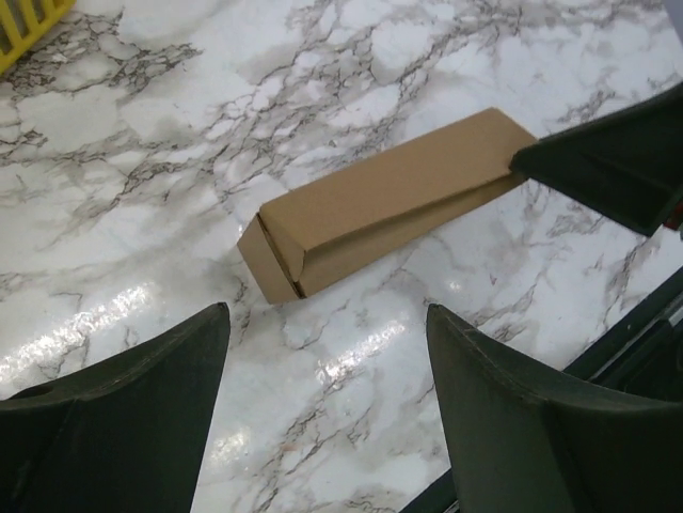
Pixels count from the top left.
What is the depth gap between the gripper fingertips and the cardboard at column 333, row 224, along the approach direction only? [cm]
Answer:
6.5 centimeters
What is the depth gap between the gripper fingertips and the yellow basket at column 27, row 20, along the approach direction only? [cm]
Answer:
18.3 centimeters
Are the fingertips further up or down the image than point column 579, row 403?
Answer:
up
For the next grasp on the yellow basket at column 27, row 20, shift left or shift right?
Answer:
left
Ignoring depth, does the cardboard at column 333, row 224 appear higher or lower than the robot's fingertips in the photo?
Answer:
higher
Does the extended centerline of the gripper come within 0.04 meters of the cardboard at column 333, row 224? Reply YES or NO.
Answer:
YES
